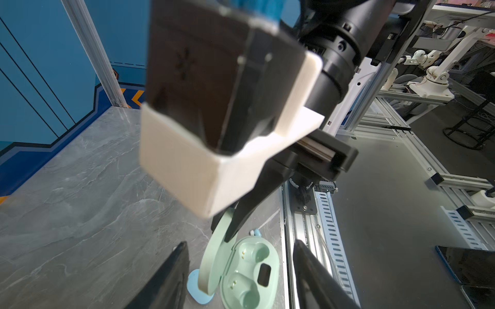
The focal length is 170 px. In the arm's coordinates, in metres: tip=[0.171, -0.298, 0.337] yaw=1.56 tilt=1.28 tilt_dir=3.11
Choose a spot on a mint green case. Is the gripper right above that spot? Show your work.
Mint green case: pixel (232, 261)
Going straight down, the gripper lands at: (238, 277)
Offset right in the image ≈ -0.004 m
Offset up in the image ≈ 0.011 m
Image right, in the arm's axes = (cos(yaw), sin(yaw)) = (cos(1.56), sin(1.56)) = (0.011, 1.000)
Image up, in the arm's axes = (-sin(yaw), cos(yaw)) = (-1.000, 0.011)
Move = offset right * image right + offset up * image up = -0.004 * (0.011, 1.000) + 0.011 * (-1.000, 0.011) = (-0.011, -0.004) m
New position = tip + move = (0.171, -0.298) + (-0.011, -0.004) = (0.160, -0.302) m
Distance to move = sqrt((-0.011)^2 + (-0.004)^2) = 0.012 m
Lined up (within 0.02 m)? 0.012 < 0.02, so yes
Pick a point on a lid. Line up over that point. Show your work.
Lid: pixel (215, 256)
Going straight down, the gripper lands at: (238, 277)
Offset right in the image ≈ -0.016 m
Offset up in the image ≈ 0.006 m
Image right, in the arm's axes = (cos(yaw), sin(yaw)) = (cos(1.56), sin(1.56)) = (0.011, 1.000)
Image up, in the arm's axes = (-sin(yaw), cos(yaw)) = (-1.000, 0.011)
Move = offset right * image right + offset up * image up = -0.016 * (0.011, 1.000) + 0.006 * (-1.000, 0.011) = (-0.006, -0.016) m
New position = tip + move = (0.171, -0.298) + (-0.006, -0.016) = (0.165, -0.314) m
Distance to move = sqrt((-0.006)^2 + (-0.016)^2) = 0.017 m
Lined up already (within 0.02 m)? 0.017 < 0.02, so yes
